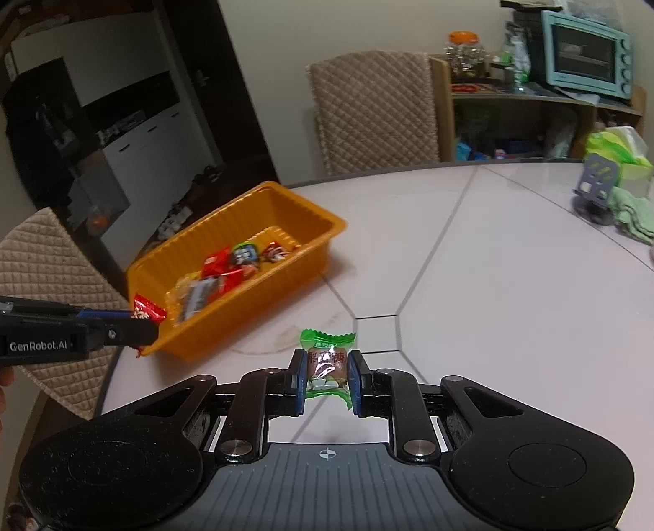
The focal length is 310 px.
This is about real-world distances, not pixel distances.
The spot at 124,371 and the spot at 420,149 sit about 112 centimeters from each other.
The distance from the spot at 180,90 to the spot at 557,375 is 333 centimeters.
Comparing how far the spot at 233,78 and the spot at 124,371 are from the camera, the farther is the spot at 233,78.
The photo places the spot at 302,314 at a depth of 36 centimeters.
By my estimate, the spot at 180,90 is 247 centimeters from the camera.
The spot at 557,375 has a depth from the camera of 22 centimeters.
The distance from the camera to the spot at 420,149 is 107 centimeters.
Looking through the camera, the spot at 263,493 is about 4 centimeters away.
